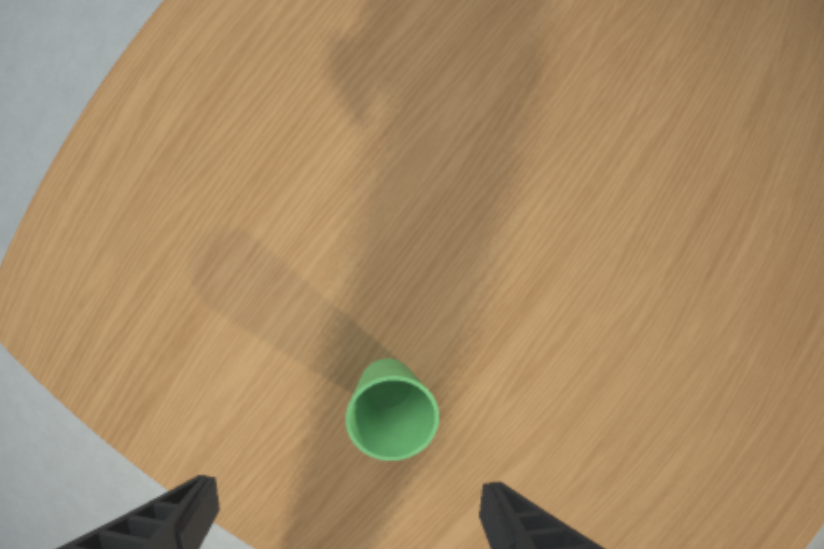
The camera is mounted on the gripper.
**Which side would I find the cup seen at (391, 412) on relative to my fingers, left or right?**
right

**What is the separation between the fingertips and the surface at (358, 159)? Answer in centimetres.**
30.8

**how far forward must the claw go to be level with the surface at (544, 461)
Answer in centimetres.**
28.8

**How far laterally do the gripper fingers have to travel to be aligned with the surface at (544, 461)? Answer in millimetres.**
173 to the right

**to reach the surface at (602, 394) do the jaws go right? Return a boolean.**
true

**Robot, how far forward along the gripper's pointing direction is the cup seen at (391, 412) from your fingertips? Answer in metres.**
0.272

